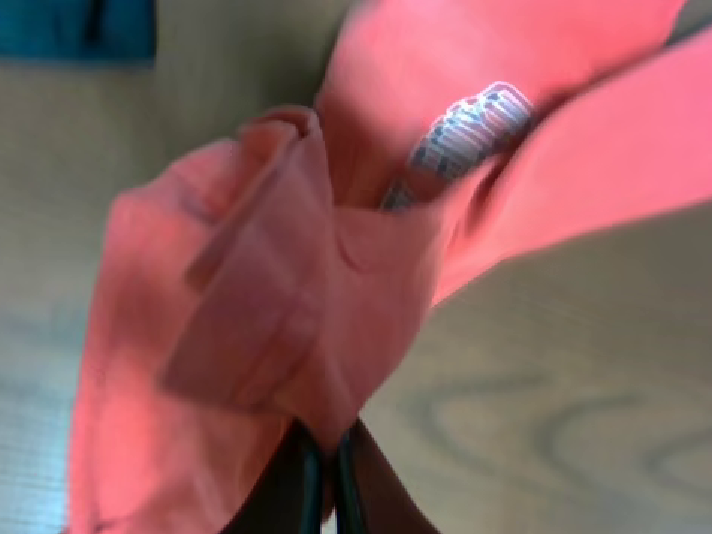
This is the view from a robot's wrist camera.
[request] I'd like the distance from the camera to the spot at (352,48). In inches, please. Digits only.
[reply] 11.6
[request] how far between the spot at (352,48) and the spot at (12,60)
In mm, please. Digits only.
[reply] 193
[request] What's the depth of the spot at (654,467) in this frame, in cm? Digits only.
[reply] 37.0
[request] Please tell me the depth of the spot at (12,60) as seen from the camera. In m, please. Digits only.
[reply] 0.257
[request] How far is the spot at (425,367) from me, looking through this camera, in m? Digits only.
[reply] 0.320
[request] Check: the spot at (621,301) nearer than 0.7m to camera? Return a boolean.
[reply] true
